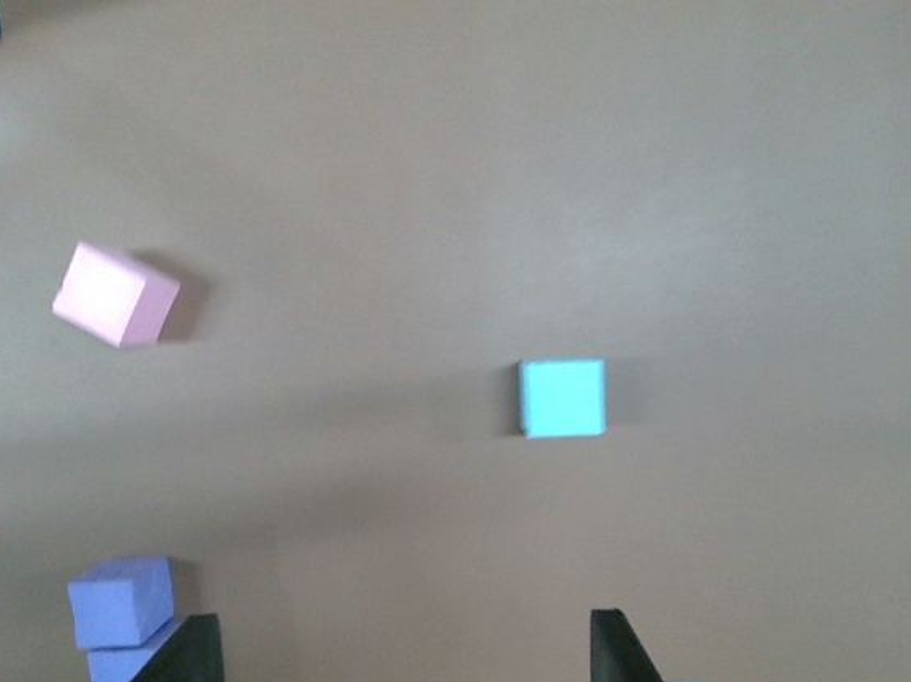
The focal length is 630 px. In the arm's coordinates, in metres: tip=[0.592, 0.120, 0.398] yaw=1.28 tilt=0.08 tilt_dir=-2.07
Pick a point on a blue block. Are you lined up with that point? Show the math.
Blue block: at (563, 392)
Where the gripper would land: (469, 413)
Offset right in the picture ≈ 0.077 m
Offset up in the picture ≈ 0.025 m
Picture right, in the arm's axes = (cos(yaw), sin(yaw)) = (cos(1.28), sin(1.28)) = (0.287, 0.958)
Picture up, in the arm's axes = (-sin(yaw), cos(yaw)) = (-0.958, 0.287)
Move = offset right × picture right + offset up × picture up = 0.077 × (0.287, 0.958) + 0.025 × (-0.958, 0.287) = (-0.002, 0.081) m
Goal = tip + move = (0.592, 0.120) + (-0.002, 0.081) = (0.590, 0.201) m
Length of the move = √((-0.002)² + 0.081²) = 0.081 m
Lined up (within 0.02 m)? 0.081 ≥ 0.02, so no
